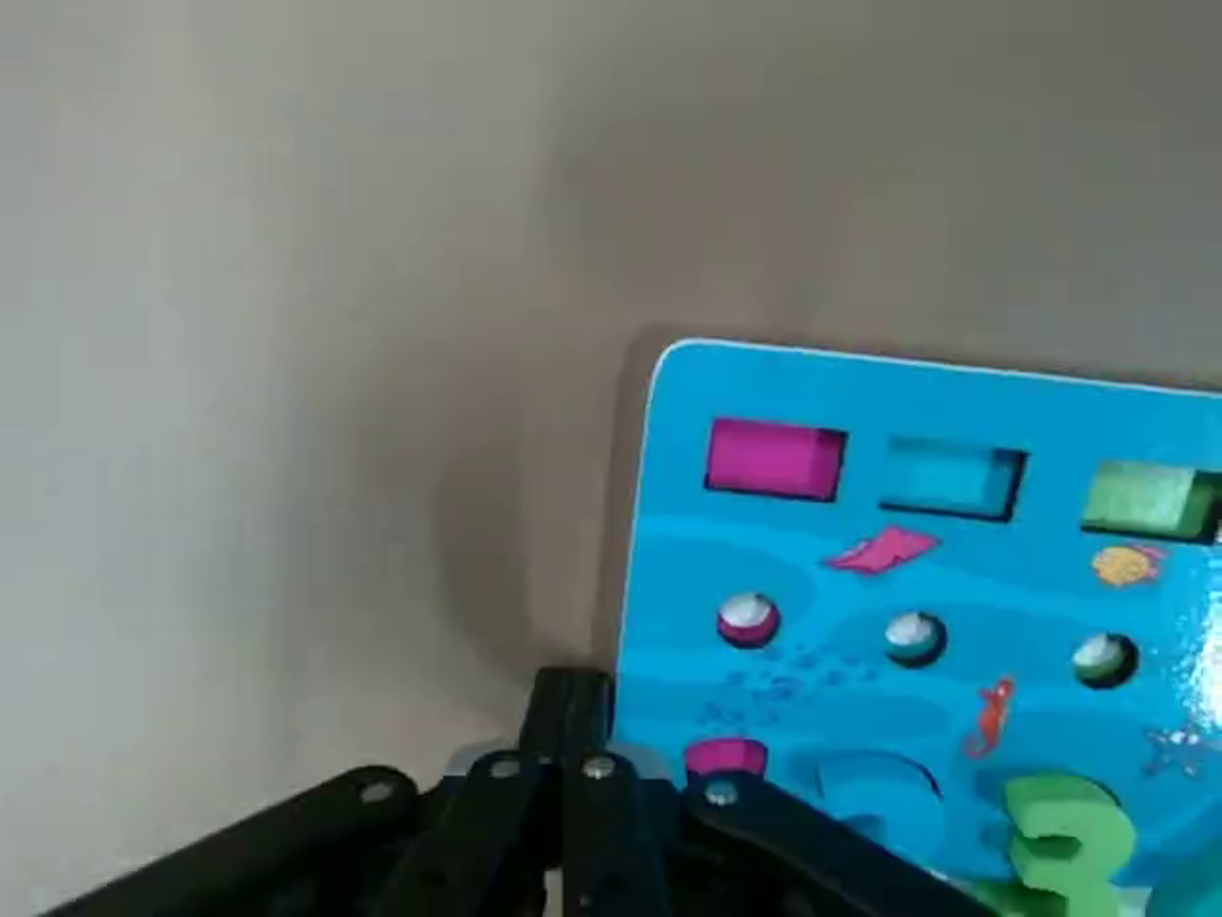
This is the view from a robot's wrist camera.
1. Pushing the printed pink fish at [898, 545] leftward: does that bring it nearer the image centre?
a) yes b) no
a
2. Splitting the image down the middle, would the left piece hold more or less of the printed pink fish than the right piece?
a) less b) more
a
